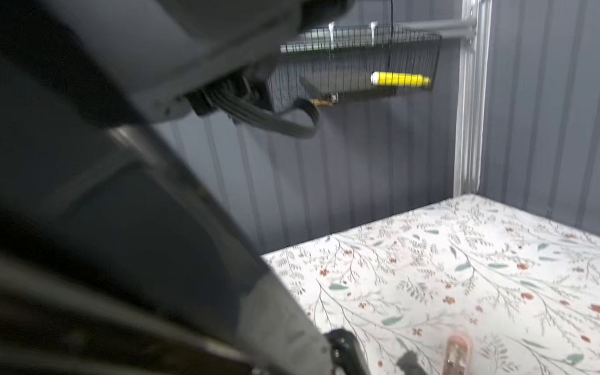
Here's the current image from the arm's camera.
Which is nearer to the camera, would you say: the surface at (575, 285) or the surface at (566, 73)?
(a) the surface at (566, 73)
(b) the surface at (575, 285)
b
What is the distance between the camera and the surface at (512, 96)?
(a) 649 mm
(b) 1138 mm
a
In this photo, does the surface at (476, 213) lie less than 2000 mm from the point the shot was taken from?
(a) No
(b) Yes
b
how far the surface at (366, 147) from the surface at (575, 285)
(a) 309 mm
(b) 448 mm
b
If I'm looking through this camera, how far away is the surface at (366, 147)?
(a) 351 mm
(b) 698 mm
b
